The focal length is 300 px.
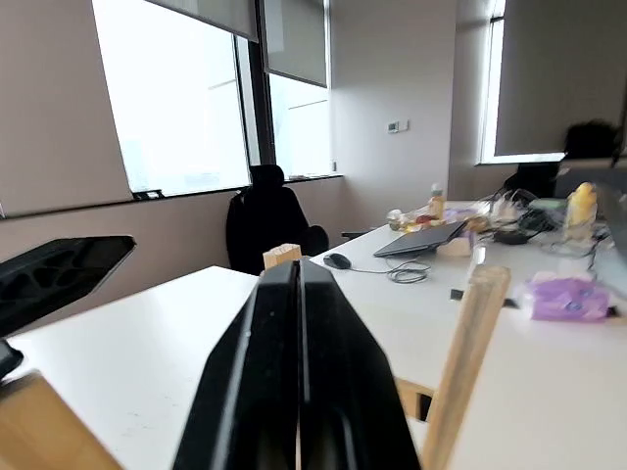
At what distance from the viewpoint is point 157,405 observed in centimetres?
39.8

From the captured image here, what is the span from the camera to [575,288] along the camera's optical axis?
1.650 ft

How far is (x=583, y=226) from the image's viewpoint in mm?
859

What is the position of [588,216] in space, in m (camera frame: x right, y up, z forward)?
(0.808, 0.100, 0.847)

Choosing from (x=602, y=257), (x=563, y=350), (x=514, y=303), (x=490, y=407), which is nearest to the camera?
(x=490, y=407)

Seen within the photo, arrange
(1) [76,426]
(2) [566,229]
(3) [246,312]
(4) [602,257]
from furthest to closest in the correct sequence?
(2) [566,229]
(4) [602,257]
(1) [76,426]
(3) [246,312]

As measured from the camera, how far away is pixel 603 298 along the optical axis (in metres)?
0.485

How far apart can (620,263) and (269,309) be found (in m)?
0.950

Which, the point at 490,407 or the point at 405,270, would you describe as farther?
the point at 405,270

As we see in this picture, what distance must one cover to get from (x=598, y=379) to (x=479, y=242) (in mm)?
598

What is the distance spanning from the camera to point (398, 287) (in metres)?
0.672

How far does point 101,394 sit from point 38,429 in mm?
351

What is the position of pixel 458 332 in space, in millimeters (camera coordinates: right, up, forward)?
(72, -38, 139)

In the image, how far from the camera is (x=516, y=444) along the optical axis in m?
0.304

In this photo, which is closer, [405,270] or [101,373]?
[101,373]

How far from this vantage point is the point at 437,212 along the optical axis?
1020 millimetres

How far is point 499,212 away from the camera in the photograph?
42.38 inches

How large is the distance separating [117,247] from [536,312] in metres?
0.627

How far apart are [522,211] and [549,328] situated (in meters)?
0.748

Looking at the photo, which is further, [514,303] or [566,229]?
[566,229]

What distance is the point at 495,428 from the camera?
1.062 ft

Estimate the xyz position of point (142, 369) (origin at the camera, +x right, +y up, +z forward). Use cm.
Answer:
(-25.7, -18.6, 47.1)

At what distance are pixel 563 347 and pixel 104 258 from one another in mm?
582
